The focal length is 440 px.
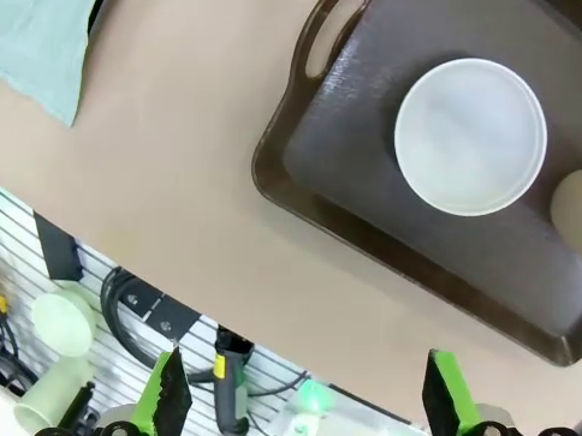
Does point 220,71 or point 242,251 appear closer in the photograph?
point 220,71

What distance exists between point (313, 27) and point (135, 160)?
0.200 metres

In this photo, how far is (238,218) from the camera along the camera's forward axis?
0.390m

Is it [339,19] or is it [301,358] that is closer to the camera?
[339,19]

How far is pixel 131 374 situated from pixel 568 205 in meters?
0.677

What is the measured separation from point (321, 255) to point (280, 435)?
1.311 feet

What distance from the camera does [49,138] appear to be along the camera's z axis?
385 mm

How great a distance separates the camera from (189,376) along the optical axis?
650 millimetres

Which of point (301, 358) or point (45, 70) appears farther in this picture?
point (301, 358)

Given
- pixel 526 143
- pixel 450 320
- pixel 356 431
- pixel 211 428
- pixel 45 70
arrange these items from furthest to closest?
pixel 211 428, pixel 356 431, pixel 450 320, pixel 45 70, pixel 526 143

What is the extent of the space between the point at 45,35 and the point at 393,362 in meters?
0.465

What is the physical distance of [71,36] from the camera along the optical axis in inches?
12.64

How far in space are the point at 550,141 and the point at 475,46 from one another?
0.342ft

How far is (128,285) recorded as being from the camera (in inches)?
23.21

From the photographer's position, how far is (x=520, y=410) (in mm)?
434

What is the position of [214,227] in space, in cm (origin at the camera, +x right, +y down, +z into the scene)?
(-7.0, 0.9, 39.7)

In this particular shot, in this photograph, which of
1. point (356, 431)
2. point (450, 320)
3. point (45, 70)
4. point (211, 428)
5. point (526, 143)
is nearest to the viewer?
point (526, 143)

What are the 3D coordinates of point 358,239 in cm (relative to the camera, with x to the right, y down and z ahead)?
(5.7, 1.8, 36.3)

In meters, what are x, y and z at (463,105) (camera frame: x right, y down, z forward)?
(0.133, -0.088, 0.312)

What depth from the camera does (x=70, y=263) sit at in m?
0.598

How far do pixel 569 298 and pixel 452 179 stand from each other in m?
0.193

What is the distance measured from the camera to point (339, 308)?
411 mm

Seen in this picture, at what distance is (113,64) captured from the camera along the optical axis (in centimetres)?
35.2
